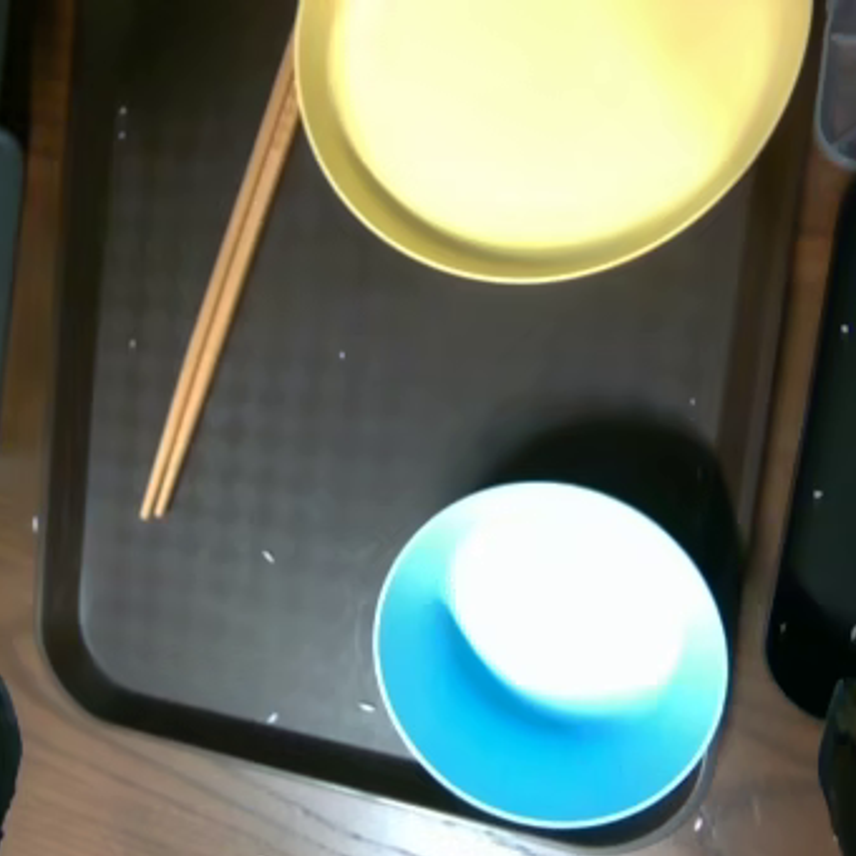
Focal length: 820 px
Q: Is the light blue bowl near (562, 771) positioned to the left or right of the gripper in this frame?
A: Right.
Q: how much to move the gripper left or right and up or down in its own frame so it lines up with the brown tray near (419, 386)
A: 0.003 meters to the right / 0.044 meters down.
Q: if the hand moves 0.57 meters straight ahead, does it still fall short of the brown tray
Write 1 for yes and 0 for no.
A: 0
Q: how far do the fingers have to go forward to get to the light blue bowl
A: Approximately 0.153 meters.
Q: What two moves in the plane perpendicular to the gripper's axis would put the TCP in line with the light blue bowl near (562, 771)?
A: 0.056 meters to the right / 0.162 meters down.
